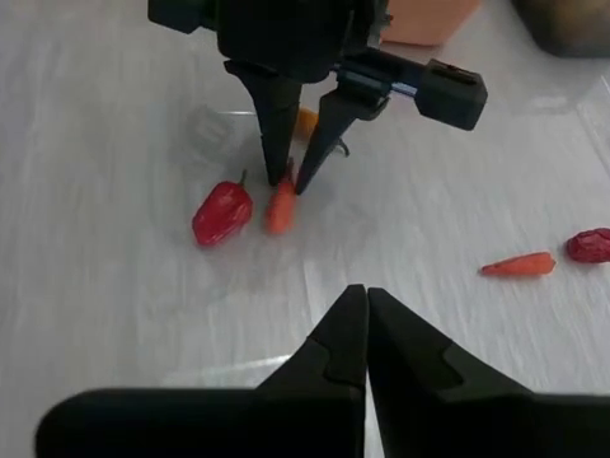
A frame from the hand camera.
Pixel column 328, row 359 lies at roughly 0.07 meters from the camera.
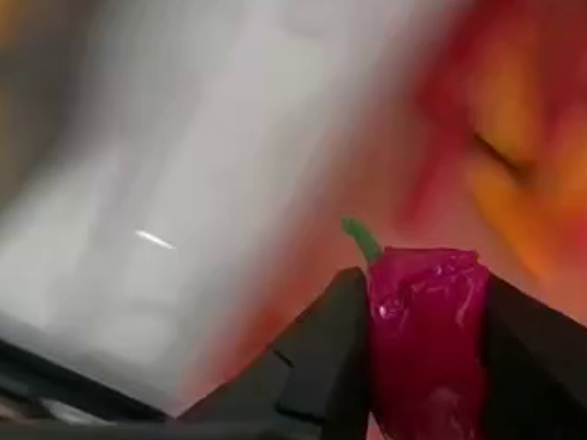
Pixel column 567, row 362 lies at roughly 0.07 meters from the camera.
